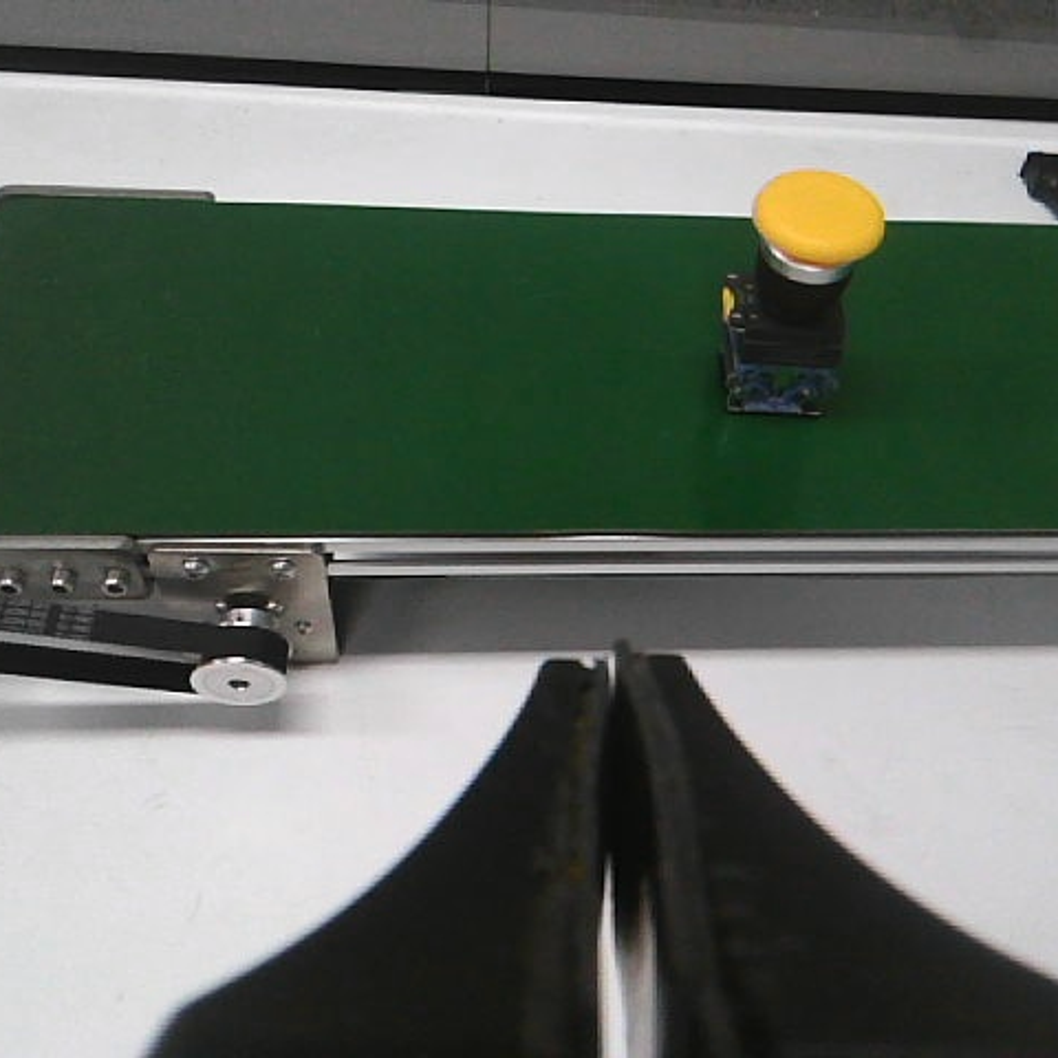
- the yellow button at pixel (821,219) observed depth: 31.0 cm
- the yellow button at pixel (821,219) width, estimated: 3.7 cm
